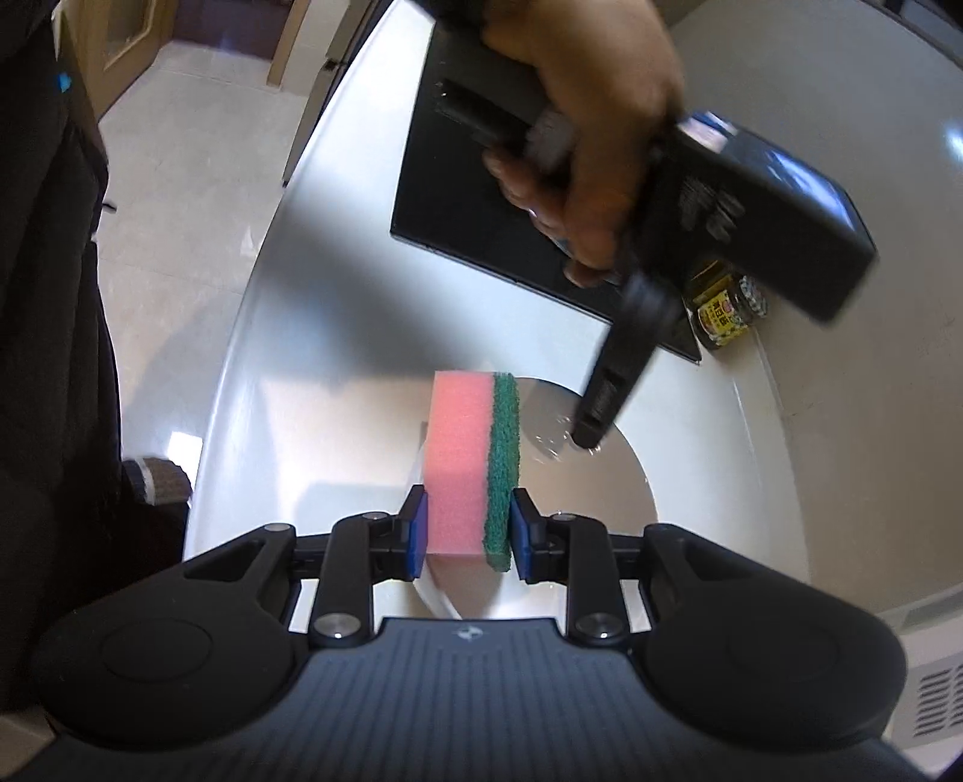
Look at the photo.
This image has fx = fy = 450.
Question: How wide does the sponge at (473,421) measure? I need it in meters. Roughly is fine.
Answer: About 0.03 metres, judging by the image.

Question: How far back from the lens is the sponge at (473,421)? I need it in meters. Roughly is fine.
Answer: Looks like 0.16 metres.

